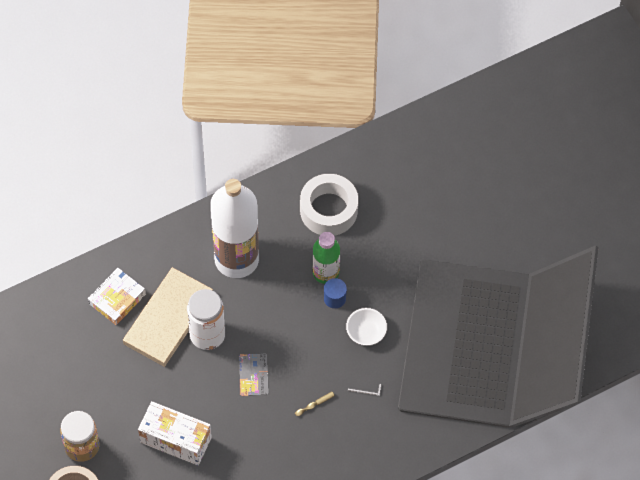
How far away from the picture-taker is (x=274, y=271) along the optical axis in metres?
4.729

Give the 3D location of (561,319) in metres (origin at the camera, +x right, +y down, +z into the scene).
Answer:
(0.461, 0.152, 4.564)

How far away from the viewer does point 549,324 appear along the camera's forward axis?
4.592 meters

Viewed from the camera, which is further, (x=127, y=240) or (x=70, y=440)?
(x=127, y=240)

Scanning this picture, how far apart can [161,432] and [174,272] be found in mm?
359

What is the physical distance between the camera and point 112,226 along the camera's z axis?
5796 mm

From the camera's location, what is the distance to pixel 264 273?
15.510 feet

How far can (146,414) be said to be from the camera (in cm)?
452.0

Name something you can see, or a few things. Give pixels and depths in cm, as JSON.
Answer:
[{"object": "bottle", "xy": [235, 230], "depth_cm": 453.2}, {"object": "bowl", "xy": [366, 326], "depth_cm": 467.4}]

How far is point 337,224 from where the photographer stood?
4.724 metres

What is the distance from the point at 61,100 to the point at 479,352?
1714 millimetres

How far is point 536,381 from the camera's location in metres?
4.556

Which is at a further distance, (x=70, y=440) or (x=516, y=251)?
(x=516, y=251)

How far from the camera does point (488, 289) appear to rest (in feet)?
15.425

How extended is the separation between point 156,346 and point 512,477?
1218 millimetres

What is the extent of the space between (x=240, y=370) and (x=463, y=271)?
0.485m

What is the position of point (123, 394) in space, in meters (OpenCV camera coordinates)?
(-0.379, 0.298, 4.611)
